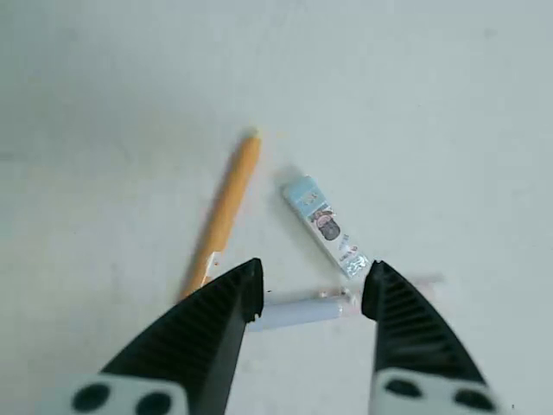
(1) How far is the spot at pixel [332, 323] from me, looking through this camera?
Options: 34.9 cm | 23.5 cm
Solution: 23.5 cm
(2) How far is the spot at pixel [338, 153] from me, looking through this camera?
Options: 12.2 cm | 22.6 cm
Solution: 22.6 cm
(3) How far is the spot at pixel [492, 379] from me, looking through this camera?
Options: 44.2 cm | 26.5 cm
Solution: 26.5 cm
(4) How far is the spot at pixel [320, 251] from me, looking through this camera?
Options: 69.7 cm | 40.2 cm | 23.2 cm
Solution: 23.2 cm
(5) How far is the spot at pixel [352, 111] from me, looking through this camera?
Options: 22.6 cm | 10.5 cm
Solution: 22.6 cm
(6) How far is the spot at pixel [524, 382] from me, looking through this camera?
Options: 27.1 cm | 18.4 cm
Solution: 27.1 cm
